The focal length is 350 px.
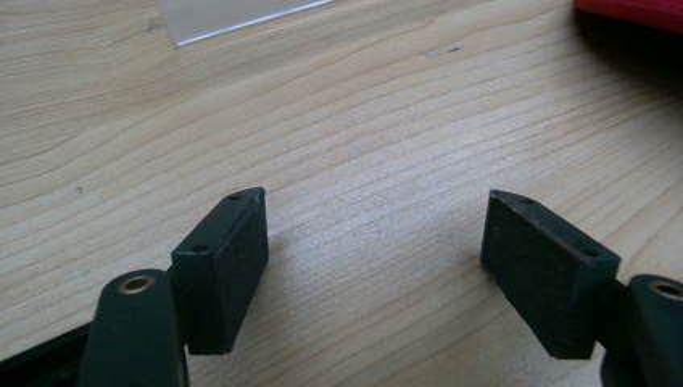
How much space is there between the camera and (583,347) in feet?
0.252

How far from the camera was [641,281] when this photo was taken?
0.068 metres

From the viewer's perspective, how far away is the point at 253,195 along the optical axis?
0.314 feet

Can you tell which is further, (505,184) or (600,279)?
(505,184)

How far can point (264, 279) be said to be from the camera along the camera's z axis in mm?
135

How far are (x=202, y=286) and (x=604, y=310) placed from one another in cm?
8.3

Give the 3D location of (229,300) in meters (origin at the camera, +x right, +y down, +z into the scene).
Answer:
(-0.024, 0.023, 0.075)

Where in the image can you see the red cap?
(637, 8)

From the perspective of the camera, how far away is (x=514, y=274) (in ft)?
0.314

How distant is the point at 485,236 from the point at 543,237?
45mm

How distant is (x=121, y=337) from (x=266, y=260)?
0.227 ft

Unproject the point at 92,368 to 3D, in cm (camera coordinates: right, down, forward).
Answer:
(-3.5, 2.4, 4.9)

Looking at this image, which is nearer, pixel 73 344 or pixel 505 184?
pixel 73 344

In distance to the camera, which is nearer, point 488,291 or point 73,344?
point 73,344

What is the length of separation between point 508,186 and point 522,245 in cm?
8.3

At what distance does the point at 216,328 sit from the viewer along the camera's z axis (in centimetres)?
7.3

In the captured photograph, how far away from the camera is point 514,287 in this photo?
3.79 inches

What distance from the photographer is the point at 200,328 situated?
2.86 inches
